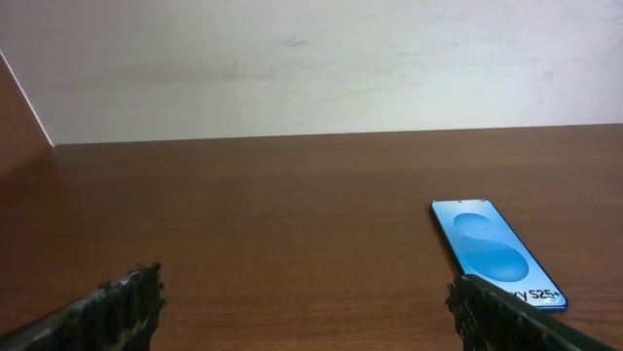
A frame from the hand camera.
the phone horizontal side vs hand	right
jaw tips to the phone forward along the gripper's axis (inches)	7.1
